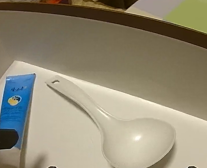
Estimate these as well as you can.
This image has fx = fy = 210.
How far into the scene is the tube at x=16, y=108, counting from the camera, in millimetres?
256 mm
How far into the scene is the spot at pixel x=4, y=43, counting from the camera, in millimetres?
291 mm
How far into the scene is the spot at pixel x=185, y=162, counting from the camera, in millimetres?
199 mm
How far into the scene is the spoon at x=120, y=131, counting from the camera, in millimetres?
214 mm
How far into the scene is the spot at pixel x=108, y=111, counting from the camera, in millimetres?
247 mm
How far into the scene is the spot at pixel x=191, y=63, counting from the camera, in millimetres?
168 mm
